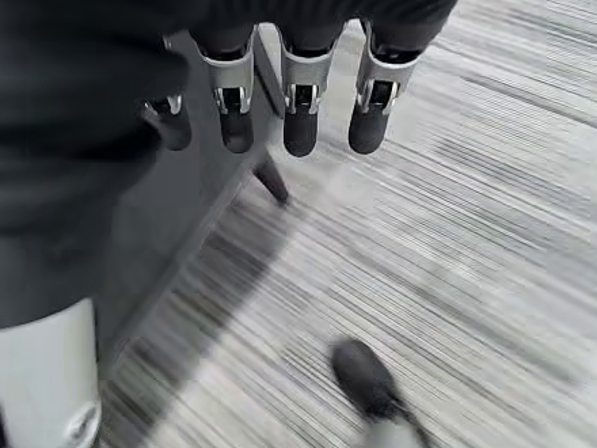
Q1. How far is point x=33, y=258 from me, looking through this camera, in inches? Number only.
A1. 2.3

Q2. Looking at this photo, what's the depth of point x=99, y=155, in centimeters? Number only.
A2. 6.1

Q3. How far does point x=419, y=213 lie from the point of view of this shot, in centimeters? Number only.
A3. 64.8

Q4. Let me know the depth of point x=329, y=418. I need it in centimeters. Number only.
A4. 57.7

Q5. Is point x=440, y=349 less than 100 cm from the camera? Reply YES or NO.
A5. YES

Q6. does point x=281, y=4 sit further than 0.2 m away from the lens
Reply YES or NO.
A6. NO

